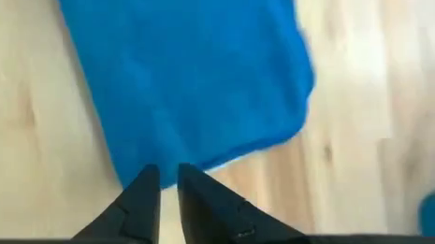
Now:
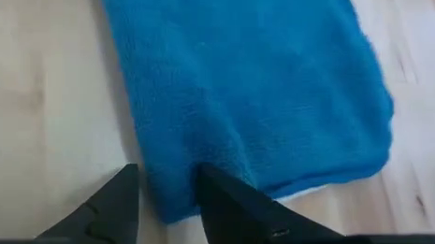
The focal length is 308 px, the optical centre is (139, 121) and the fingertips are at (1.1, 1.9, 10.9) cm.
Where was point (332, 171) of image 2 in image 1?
[257, 142]
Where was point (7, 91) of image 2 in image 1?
[7, 117]
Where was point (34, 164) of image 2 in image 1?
[36, 169]
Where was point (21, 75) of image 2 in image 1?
[15, 102]
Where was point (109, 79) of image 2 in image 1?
[80, 90]
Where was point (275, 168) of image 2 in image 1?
[208, 147]
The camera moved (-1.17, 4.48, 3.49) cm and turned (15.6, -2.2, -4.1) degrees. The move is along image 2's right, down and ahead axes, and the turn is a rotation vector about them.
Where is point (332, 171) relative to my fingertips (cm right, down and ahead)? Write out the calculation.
Same point in image 1: (257, 142)
Lens distortion: small
Corrected for the turn = (257, 142) rotated by (-15.6, 2.2, 4.1) degrees = (274, 241)
Disparity in y = 241 − 171 = 70 px
Pixels from centre = 241 − 121 = 120 px
Depth = (focal length × move down − pixels from centre × move ahead) ÷ disparity = (308 × 4.48 − 120 × 3.49) ÷ 70 = (1379.84 − 418.8) ÷ 70 = 961.04 ÷ 70 = 13.7 cm
Right of the camera = (x − centre x) × depth ÷ focal length = (332 − 139) × 13.7 ÷ 308 = 8.6 cm
Down from the camera = (y − centre y) × depth ÷ focal length = (171 − 121) × 13.7 ÷ 308 = 2.2 cm
Offset = (right, down, depth) − fingertips = (8.6, 2.2, 13.7) − (1.1, 1.9, 10.9) = (7.5, 0.3, 2.8) cm
Between the fingers? no
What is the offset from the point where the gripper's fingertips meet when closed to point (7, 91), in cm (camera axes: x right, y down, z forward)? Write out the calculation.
Same point in image 1: (7, 117)
Lens distortion: small
Corrected for the turn = (7, 117) rotated by (-15.6, 2.2, 4.1) degrees = (15, 193)
Disparity in y = 193 − 91 = 102 px
Pixels from centre = 193 − 121 = 72 px
Depth = (focal length × move down − pixels from centre × move ahead) ÷ disparity = (308 × 4.48 − 72 × 3.49) ÷ 102 = (1379.84 − 251.28) ÷ 102 = 1128.56 ÷ 102 = 11.1 cm
Right of the camera = (x − centre x) × depth ÷ focal length = (7 − 139) × 11.1 ÷ 308 = -4.8 cm
Down from the camera = (y − centre y) × depth ÷ focal length = (91 − 121) × 11.1 ÷ 308 = -1.1 cm
Offset = (right, down, depth) − fingertips = (-4.8, -1.1, 11.1) − (1.1, 1.9, 10.9) = (-5.9, -3.0, 0.2) cm
Between the fingers? no
